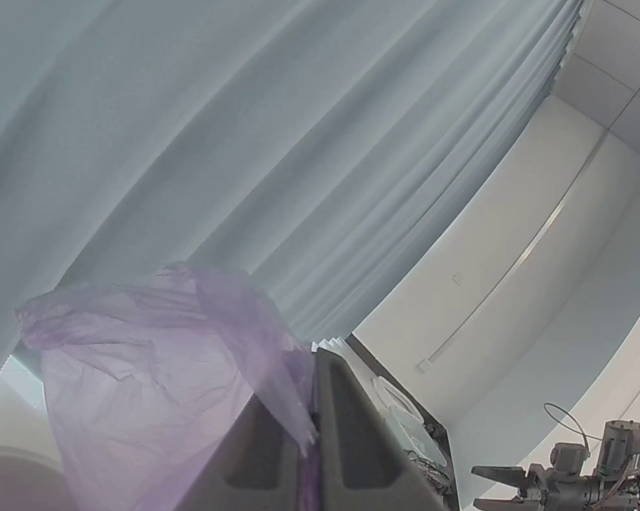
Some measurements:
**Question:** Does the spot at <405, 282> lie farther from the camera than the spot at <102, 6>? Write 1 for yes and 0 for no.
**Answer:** 1

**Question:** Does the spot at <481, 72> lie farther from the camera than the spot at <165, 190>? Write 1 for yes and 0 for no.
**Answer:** 1

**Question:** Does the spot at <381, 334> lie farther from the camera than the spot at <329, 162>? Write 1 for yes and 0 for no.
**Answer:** 1

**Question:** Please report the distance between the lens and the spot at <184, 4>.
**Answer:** About 24.8 cm.

